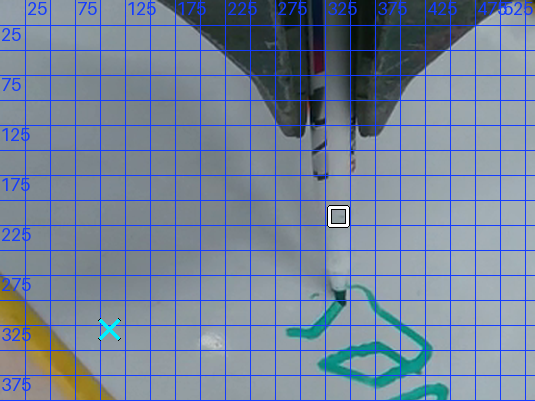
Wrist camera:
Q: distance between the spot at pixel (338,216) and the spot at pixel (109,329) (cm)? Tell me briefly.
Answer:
5.9 cm
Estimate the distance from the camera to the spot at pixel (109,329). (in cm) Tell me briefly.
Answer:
Looks like 15.1 cm.
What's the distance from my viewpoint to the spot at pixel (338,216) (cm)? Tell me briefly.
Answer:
15.5 cm, roughly.
